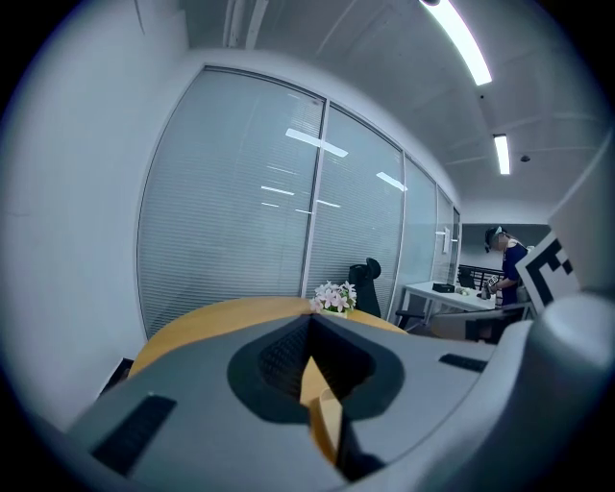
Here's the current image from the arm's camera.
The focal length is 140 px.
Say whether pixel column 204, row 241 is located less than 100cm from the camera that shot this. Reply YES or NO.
YES
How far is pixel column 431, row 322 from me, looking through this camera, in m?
About 1.878m from the camera.
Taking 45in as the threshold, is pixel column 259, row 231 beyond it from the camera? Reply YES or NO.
NO
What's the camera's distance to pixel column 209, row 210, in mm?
It's roughly 689mm from the lens.
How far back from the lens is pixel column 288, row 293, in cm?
That's 91.4cm.
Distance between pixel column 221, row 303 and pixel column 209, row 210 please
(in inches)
My estimate is 19.3in.
